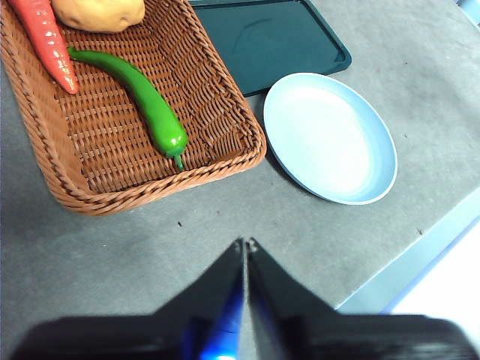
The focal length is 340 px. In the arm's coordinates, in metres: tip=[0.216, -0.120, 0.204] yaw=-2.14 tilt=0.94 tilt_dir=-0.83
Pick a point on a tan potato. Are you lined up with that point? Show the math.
Tan potato: pixel (101, 11)
Going straight down, the gripper lands at: (169, 324)
Offset right in the image ≈ -0.111 m
Offset up in the image ≈ 0.288 m
Image right, in the arm's axes = (cos(yaw), sin(yaw)) = (cos(-2.14), sin(-2.14)) = (-0.539, -0.842)
Image up, in the arm's axes = (-sin(yaw), cos(yaw)) = (0.842, -0.539)
Move = offset right * image right + offset up * image up = -0.111 * (-0.539, -0.842) + 0.288 * (0.842, -0.539) = (0.302, -0.062) m
Goal = tip + move = (0.216, -0.120) + (0.302, -0.062) = (0.518, -0.182) m
Length of the move = sqrt(0.302^2 + (-0.062)^2) = 0.308 m
Lined up (within 0.02 m)? 0.308 >= 0.02, so no
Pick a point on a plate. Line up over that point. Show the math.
Plate: pixel (375, 188)
Going straight down, the gripper lands at: (169, 324)
Offset right in the image ≈ 0.241 m
Offset up in the image ≈ 0.170 m
Image right, in the arm's axes = (cos(yaw), sin(yaw)) = (cos(-2.14), sin(-2.14)) = (-0.539, -0.842)
Image up, in the arm's axes = (-sin(yaw), cos(yaw)) = (0.842, -0.539)
Move = offset right * image right + offset up * image up = 0.241 * (-0.539, -0.842) + 0.170 * (0.842, -0.539) = (0.013, -0.295) m
Goal = tip + move = (0.216, -0.120) + (0.013, -0.295) = (0.229, -0.415) m
Length of the move = sqrt(0.013^2 + (-0.295)^2) = 0.295 m
Lined up before moving (within 0.02 m)? 0.295 >= 0.02, so no
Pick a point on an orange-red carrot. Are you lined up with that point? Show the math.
Orange-red carrot: pixel (47, 38)
Going straight down, the gripper lands at: (169, 324)
Offset right in the image ≈ -0.148 m
Offset up in the image ≈ 0.237 m
Image right, in the arm's axes = (cos(yaw), sin(yaw)) = (cos(-2.14), sin(-2.14)) = (-0.539, -0.842)
Image up, in the arm's axes = (-sin(yaw), cos(yaw)) = (0.842, -0.539)
Move = offset right * image right + offset up * image up = -0.148 * (-0.539, -0.842) + 0.237 * (0.842, -0.539) = (0.279, -0.003) m
Goal = tip + move = (0.216, -0.120) + (0.279, -0.003) = (0.495, -0.123) m
Length of the move = sqrt(0.279^2 + (-0.003)^2) = 0.279 m
Lined up (within 0.02 m)? 0.279 >= 0.02, so no
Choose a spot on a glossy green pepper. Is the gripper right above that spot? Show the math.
Glossy green pepper: pixel (142, 97)
Going straight down, the gripper lands at: (169, 324)
Offset right in the image ≈ -0.055 m
Offset up in the image ≈ 0.197 m
Image right, in the arm's axes = (cos(yaw), sin(yaw)) = (cos(-2.14), sin(-2.14)) = (-0.539, -0.842)
Image up, in the arm's axes = (-sin(yaw), cos(yaw)) = (0.842, -0.539)
Move = offset right * image right + offset up * image up = -0.055 * (-0.539, -0.842) + 0.197 * (0.842, -0.539) = (0.196, -0.060) m
Goal = tip + move = (0.216, -0.120) + (0.196, -0.060) = (0.412, -0.180) m
Length of the move = sqrt(0.196^2 + (-0.060)^2) = 0.205 m
Lined up (within 0.02 m)? 0.205 >= 0.02, so no
